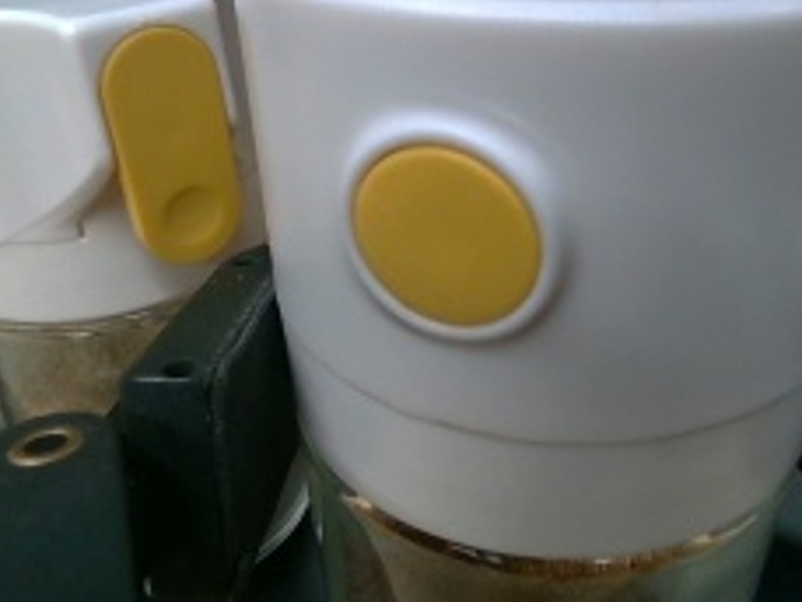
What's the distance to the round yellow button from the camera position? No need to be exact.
Around 4 centimeters.
